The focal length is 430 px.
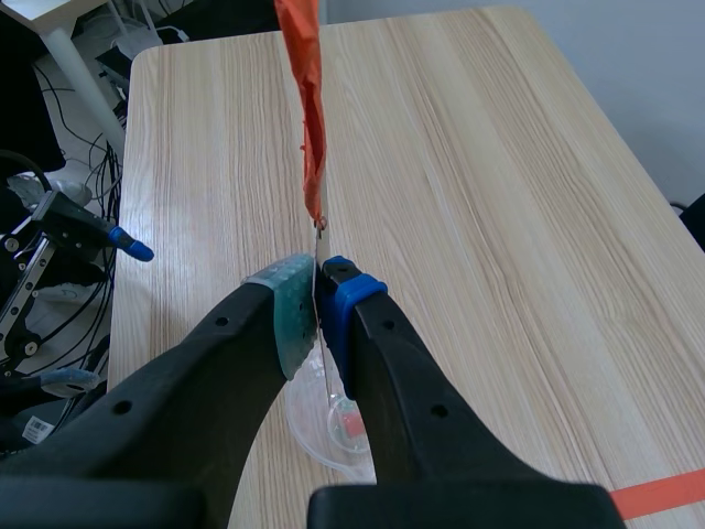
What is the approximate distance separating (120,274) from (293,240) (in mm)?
182

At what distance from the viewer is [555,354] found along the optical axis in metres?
0.398

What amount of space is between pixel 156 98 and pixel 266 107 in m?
0.152

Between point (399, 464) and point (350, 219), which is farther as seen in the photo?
point (350, 219)

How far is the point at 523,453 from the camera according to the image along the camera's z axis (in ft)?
1.164

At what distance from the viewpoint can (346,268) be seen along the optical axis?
0.114 m

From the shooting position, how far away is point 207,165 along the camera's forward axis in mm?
517

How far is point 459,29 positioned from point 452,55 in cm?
6.8

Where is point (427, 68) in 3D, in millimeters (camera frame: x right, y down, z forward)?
(97, -273, 606)

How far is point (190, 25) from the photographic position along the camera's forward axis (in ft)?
3.631

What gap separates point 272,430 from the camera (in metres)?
0.367

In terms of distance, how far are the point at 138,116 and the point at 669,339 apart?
66.2 centimetres

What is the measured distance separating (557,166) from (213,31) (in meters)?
0.975

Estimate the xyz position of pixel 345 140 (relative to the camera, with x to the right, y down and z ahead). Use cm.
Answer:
(-1.8, -15.1, 53.7)

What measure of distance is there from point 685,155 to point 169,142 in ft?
3.035

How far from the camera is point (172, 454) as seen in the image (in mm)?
66

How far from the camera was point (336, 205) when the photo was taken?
1.598 feet

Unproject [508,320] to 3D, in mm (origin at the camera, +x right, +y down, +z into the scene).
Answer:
(144, 56, 416)

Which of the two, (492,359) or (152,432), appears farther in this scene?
(492,359)

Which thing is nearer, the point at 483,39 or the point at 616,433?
the point at 616,433

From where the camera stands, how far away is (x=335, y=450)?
35.8 centimetres

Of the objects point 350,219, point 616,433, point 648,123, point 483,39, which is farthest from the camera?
point 648,123

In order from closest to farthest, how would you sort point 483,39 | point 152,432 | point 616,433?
point 152,432, point 616,433, point 483,39
